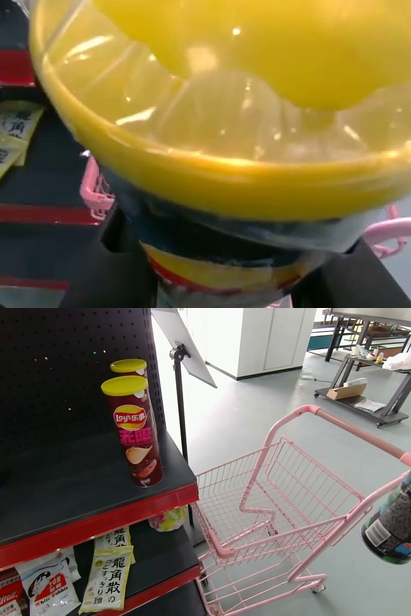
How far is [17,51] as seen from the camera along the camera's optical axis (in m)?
0.380

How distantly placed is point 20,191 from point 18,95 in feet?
0.882

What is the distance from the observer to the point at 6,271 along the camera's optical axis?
1.014 metres

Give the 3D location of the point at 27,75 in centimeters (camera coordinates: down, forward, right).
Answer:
(-9.3, 39.7, -21.0)

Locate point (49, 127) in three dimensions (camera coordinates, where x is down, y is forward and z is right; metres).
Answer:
(-0.065, 0.836, -0.388)

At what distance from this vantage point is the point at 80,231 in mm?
1084

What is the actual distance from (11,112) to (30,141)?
0.100 meters

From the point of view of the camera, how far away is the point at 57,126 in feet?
2.743

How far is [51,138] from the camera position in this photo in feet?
2.686

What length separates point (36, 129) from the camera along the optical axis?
82.8 cm

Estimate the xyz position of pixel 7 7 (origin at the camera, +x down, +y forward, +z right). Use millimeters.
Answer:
(-182, 419, -246)

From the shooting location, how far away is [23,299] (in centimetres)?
104.8

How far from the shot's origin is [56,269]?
1021mm

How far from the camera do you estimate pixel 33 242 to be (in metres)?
1.063
